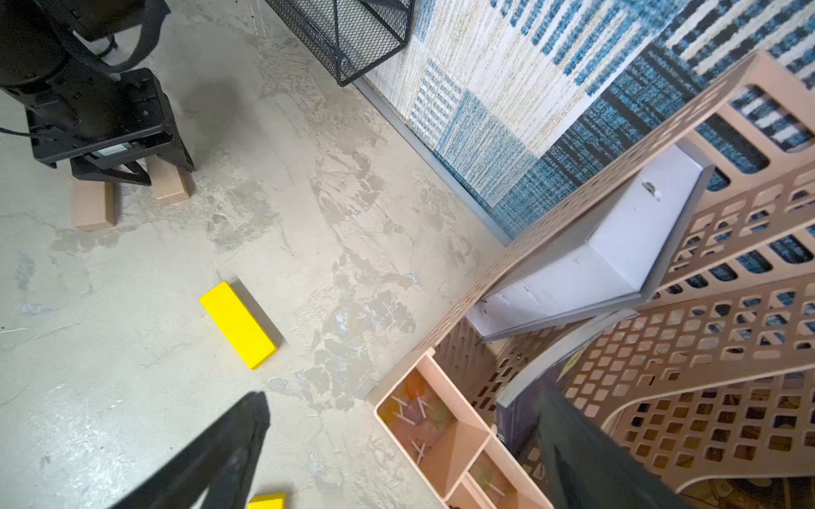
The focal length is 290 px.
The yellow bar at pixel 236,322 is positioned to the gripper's left.
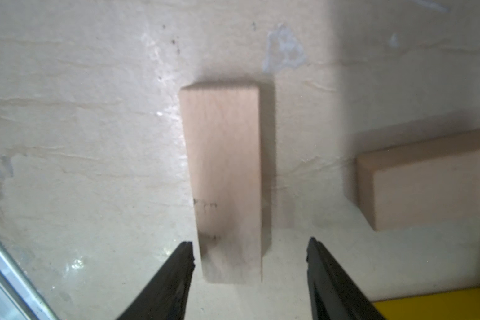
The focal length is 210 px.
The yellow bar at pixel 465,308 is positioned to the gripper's right.
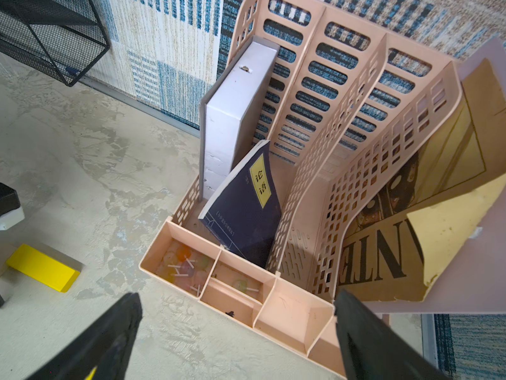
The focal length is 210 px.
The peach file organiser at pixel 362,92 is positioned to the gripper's right.
